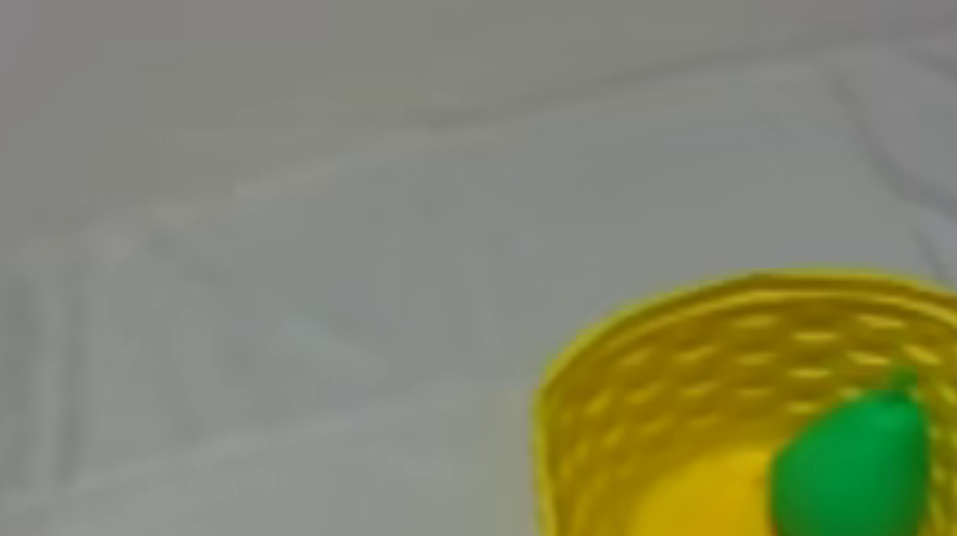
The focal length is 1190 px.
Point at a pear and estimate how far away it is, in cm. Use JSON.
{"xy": [851, 482], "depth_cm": 44.8}
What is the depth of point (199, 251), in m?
0.63
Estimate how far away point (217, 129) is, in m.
0.64
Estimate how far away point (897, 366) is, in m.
0.47
